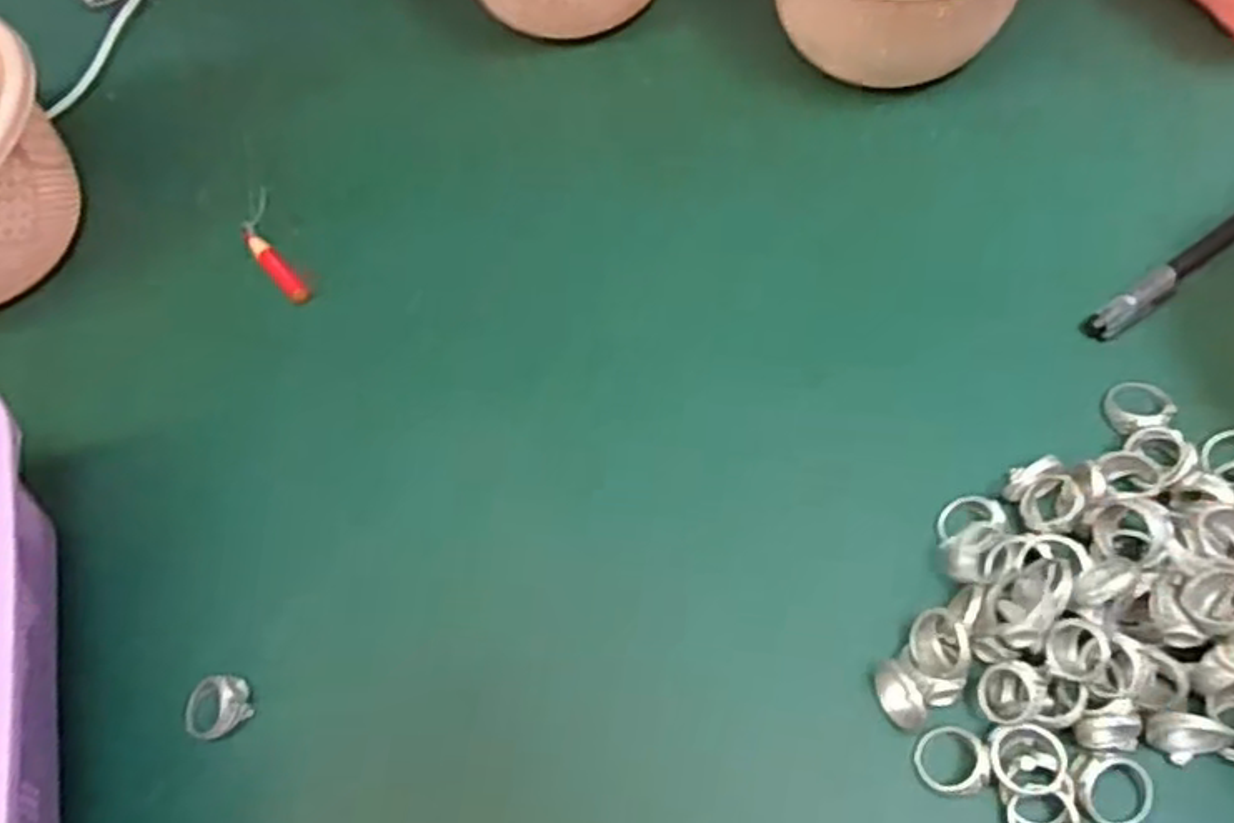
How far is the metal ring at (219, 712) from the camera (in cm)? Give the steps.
Edges: (184, 708), (255, 708)
Actual span: about 2.8 cm
Span in pixels = 255 - 184 = 71 px
Focal length: about 940 px
Distance from the camera = focal length * actual span / span in pixels = 940 * 2.8 / 71 = 37.1 cm
